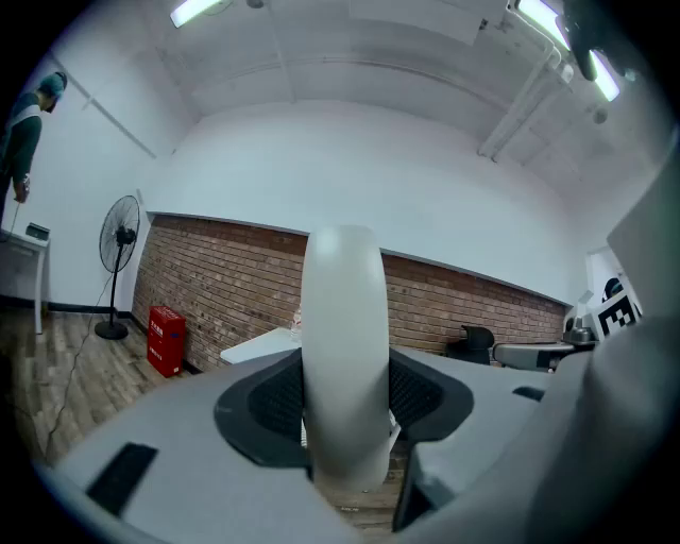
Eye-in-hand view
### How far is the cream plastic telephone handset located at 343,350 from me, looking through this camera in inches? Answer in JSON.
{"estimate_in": 2.9}

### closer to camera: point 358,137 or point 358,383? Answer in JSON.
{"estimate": "point 358,383"}

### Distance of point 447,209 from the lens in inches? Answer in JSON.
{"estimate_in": 40.7}

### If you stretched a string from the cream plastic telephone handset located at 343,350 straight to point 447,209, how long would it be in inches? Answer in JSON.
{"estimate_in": 52.8}

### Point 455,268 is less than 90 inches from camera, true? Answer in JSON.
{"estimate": true}

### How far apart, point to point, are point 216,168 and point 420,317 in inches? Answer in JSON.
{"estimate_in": 90.4}

